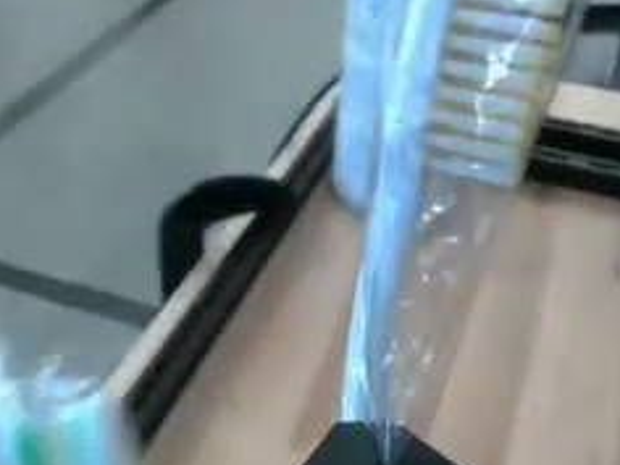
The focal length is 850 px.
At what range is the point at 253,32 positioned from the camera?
9.782 feet

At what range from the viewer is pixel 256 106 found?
255.8cm

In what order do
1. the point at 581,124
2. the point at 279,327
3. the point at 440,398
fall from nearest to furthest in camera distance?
1. the point at 440,398
2. the point at 279,327
3. the point at 581,124

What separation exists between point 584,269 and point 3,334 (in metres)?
1.39

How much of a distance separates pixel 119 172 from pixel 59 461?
206.6 cm

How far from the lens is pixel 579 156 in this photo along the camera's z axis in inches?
27.48

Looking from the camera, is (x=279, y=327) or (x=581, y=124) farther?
(x=581, y=124)

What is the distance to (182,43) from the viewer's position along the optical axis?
113.90 inches

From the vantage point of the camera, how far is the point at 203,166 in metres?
2.27

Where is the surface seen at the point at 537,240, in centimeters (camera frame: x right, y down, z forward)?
(16.5, 0.7, 62.6)

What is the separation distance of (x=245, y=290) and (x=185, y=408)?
0.11 metres

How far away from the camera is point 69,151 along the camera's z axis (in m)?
2.30

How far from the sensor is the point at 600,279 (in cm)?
59.1

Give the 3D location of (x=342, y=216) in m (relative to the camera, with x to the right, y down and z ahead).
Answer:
(0.024, -0.010, 0.638)

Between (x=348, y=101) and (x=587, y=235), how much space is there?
203 millimetres

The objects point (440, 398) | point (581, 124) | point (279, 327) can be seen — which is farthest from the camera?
point (581, 124)

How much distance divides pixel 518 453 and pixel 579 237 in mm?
223

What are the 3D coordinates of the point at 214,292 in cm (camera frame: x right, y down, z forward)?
(-6.1, 4.0, 54.4)

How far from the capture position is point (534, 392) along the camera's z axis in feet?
1.64

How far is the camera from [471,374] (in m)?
0.51

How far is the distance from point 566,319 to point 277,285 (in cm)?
19.1
